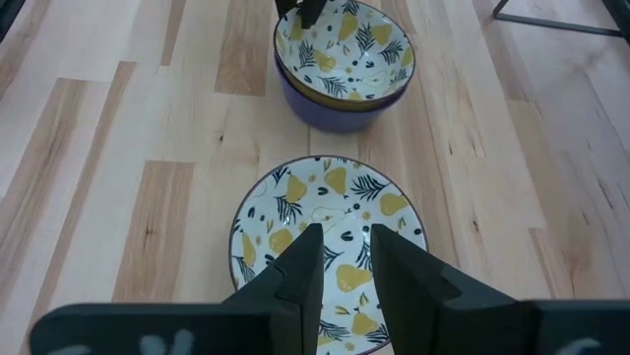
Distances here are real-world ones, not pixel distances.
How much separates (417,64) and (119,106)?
30.2 centimetres

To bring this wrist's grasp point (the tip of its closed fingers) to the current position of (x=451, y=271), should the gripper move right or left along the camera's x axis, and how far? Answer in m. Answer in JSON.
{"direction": "right", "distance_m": 0.019}

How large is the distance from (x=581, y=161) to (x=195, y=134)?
0.389 metres

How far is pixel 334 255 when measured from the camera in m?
0.236

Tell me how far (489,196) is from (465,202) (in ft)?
0.091

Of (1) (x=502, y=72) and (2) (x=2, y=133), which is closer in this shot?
(2) (x=2, y=133)

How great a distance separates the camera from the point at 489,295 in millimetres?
60

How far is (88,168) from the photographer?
0.804 feet

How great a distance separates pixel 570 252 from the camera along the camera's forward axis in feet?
0.930

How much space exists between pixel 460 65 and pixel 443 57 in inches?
0.84

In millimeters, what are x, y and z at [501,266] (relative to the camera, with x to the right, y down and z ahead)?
(156, 74, 267)

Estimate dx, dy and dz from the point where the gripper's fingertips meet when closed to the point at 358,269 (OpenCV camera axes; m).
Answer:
(0.020, 0.047, 0.121)

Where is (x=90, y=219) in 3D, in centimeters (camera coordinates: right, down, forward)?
(-16.4, 2.9, 22.9)

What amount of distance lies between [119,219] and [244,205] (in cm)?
10.9

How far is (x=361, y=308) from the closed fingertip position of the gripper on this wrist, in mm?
120

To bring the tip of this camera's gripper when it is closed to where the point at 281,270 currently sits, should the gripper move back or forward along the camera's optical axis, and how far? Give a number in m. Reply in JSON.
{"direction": "back", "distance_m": 0.038}

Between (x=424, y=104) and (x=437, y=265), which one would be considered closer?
(x=437, y=265)

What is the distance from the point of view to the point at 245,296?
0.060 metres

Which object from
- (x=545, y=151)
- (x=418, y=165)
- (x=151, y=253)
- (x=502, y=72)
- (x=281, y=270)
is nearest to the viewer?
(x=281, y=270)

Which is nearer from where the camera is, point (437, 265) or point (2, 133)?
point (437, 265)

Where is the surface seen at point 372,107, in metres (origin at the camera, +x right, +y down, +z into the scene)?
(0.045, -0.056, 0.253)

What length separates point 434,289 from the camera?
63 millimetres

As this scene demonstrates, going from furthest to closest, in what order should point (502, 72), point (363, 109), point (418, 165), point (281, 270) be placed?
1. point (502, 72)
2. point (418, 165)
3. point (363, 109)
4. point (281, 270)

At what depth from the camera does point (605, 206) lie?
313 mm

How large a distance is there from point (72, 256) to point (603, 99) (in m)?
0.563

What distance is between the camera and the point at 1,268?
0.207 metres

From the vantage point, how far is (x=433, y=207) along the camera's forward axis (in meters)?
0.280
